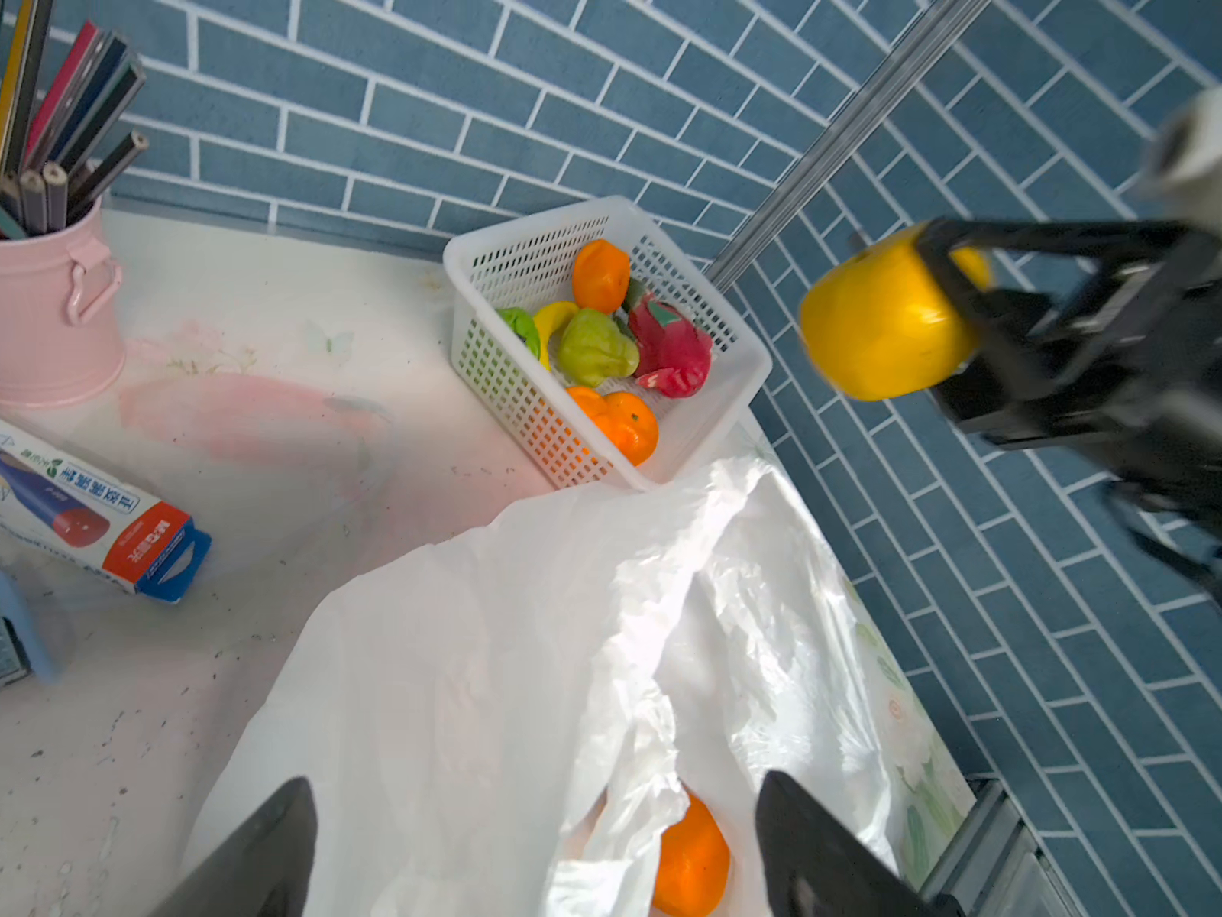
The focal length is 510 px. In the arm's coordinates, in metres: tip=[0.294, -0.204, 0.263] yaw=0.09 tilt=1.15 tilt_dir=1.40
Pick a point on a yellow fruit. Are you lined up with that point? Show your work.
Yellow fruit: pixel (882, 318)
Going straight down, the gripper lands at: (302, 843)
Gap right in the picture ~ 0.157 m
Gap up in the picture ~ 0.180 m
Picture right, in the arm's axes = (cos(yaw), sin(yaw)) = (cos(0.09), sin(0.09)) = (0.996, 0.090)
Picture up, in the arm's axes = (-sin(yaw), cos(yaw)) = (-0.090, 0.996)
Move = gap right * picture right + gap up * picture up = 0.157 * (0.996, 0.090) + 0.180 * (-0.090, 0.996) = (0.140, 0.193) m
Target = tip + move = (0.294, -0.204) + (0.140, 0.193) = (0.434, -0.011) m
Distance to move = sqrt(0.140**2 + 0.193**2) = 0.238 m
Lined up (within 0.02 m)? 0.238 >= 0.02, so no
